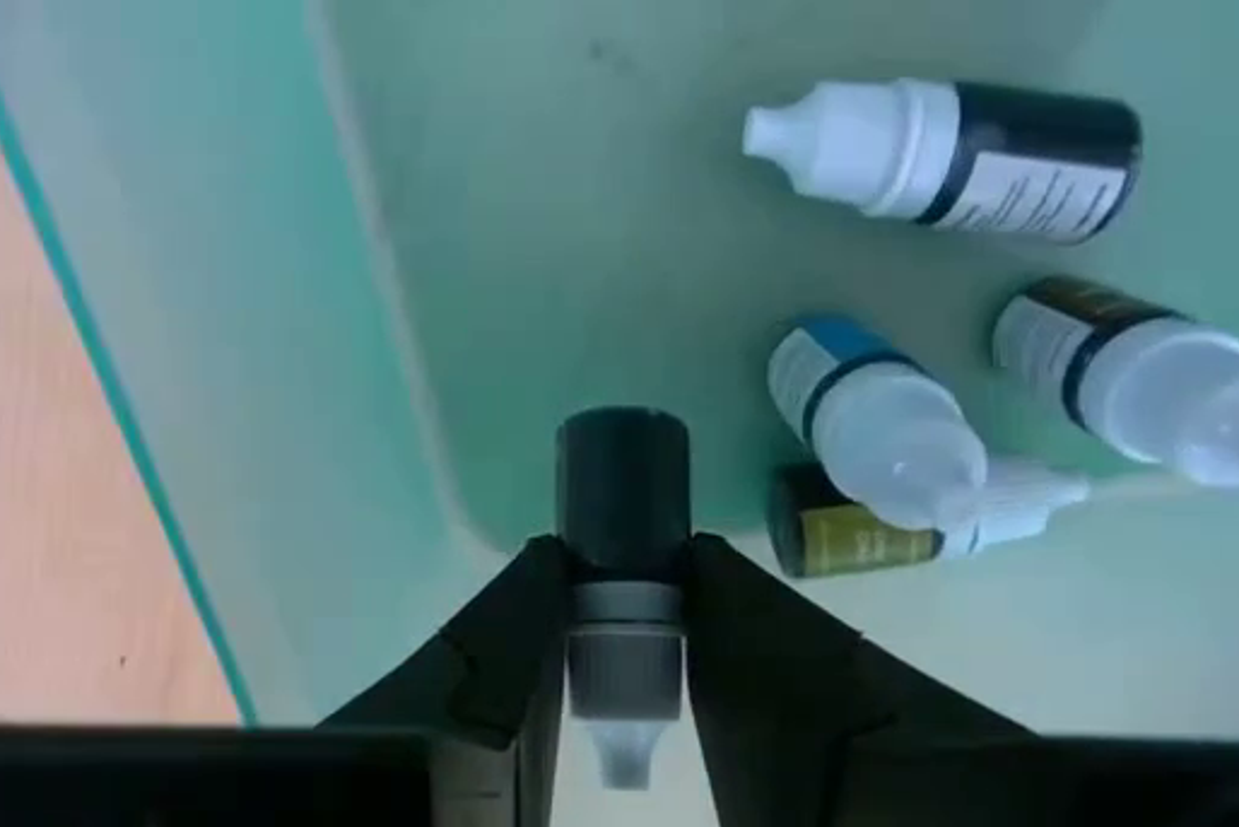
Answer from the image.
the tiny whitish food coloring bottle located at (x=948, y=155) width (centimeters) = 1.7
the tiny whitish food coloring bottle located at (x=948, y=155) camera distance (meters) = 0.095
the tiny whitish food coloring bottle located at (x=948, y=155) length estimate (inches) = 1.9
